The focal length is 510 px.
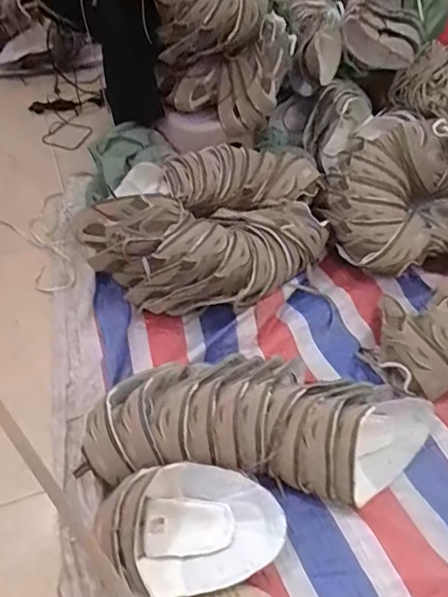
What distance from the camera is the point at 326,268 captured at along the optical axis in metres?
1.135

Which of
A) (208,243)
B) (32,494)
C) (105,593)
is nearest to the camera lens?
(105,593)

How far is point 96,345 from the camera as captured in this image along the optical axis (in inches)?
40.41

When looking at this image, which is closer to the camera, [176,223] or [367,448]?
[367,448]

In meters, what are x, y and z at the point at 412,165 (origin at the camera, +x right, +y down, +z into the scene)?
(0.406, -0.287, 1.092)

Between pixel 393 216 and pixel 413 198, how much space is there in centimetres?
14.5

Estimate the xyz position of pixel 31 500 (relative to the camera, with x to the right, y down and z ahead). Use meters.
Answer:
(-0.312, 0.327, 0.820)

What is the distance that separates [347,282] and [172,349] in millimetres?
418

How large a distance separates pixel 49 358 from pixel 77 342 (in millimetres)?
66

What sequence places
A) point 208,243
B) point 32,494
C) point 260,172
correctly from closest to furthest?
point 32,494
point 208,243
point 260,172

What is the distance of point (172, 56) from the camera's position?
3.831 feet

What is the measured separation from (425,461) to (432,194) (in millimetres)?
585

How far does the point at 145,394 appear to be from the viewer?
0.803 metres

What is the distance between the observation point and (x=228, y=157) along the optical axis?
3.676 ft

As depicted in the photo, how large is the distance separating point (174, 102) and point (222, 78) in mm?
132

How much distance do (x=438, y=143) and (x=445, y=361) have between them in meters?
0.464

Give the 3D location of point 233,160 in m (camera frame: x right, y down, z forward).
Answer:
(0.022, -0.308, 1.121)

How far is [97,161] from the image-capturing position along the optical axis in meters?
1.256

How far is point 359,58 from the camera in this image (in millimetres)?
1400

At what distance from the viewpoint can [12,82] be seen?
1754 mm

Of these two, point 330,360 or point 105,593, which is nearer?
point 105,593

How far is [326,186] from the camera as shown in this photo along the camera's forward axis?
115.4 centimetres

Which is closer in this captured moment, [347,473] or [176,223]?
[347,473]
